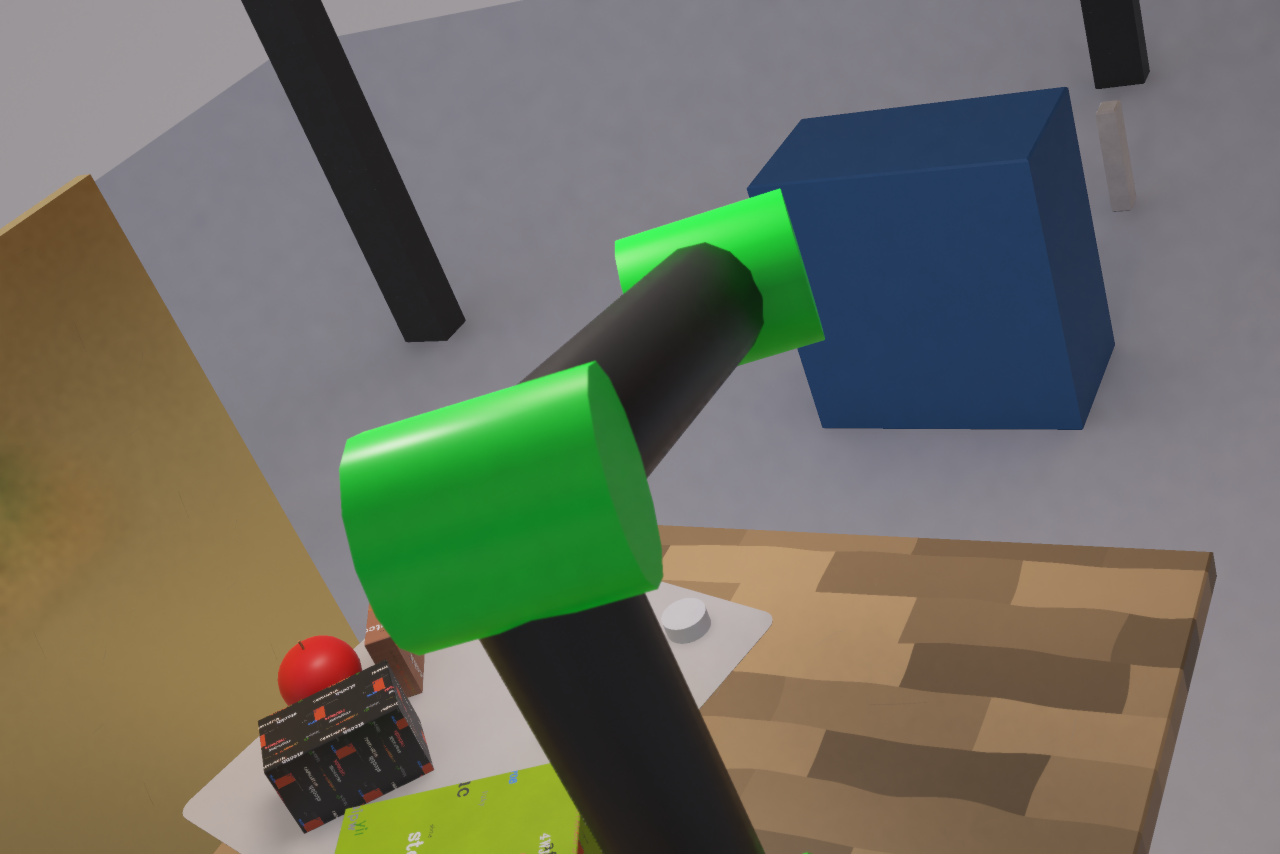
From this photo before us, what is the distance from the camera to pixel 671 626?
4.078ft

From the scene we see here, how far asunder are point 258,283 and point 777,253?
382.9 cm

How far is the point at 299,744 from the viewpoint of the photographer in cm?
117.9

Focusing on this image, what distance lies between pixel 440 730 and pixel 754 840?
552mm

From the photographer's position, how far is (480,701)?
1.271 metres

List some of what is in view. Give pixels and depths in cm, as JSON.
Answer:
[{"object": "cap", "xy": [686, 620], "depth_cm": 124.3}]

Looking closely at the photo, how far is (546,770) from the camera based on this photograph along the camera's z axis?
1.075m

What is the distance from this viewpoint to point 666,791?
67.9cm

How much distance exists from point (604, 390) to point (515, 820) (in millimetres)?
531

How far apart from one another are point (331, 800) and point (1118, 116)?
7.784ft

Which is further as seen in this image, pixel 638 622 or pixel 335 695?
pixel 335 695

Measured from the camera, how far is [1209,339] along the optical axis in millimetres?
2604

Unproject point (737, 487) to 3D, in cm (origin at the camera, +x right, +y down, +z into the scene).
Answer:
(18.3, 11.4, 270.6)

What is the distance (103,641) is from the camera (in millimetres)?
1501

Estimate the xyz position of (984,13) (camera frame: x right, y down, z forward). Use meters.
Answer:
(1.036, -1.243, 4.323)

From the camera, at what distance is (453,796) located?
1085 mm

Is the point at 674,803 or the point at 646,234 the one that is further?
the point at 646,234

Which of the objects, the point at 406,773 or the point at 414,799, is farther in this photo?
the point at 406,773
